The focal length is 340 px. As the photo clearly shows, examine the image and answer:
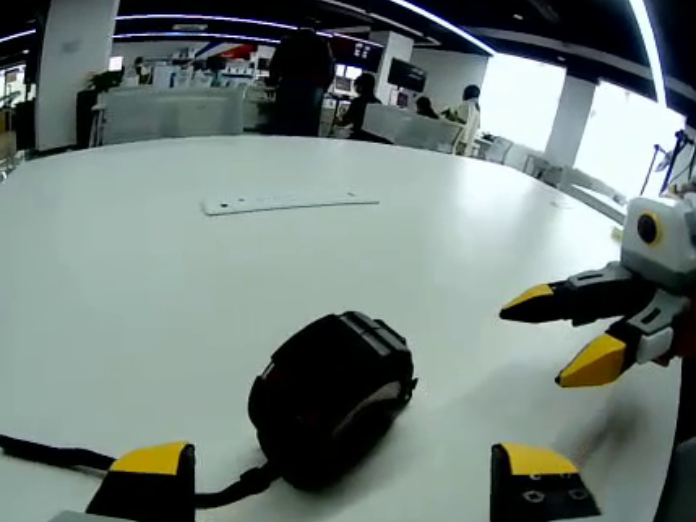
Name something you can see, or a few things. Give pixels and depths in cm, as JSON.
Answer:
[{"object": "case", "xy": [328, 394], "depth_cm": 13.5}]

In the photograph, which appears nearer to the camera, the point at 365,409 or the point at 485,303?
the point at 365,409

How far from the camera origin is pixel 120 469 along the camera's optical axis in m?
0.068

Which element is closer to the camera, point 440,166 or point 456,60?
point 440,166

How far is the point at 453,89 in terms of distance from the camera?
5.895 meters

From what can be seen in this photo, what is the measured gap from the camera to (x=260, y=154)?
77.7cm

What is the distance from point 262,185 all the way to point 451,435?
497 mm

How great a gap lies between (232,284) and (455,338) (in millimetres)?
212

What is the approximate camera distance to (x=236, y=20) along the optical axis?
493.5 centimetres

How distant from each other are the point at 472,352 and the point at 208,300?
0.781ft

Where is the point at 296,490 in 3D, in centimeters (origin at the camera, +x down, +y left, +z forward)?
(12.2, 2.9, 15.1)

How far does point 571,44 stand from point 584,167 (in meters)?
2.010

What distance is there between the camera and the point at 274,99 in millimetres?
2637

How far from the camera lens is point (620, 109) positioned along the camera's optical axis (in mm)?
3604

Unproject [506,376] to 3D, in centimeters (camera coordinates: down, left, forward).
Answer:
(9.8, -13.8, 25.9)

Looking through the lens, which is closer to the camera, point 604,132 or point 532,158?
point 604,132

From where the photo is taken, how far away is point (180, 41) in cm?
494.1

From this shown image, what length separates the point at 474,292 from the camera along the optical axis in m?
0.378
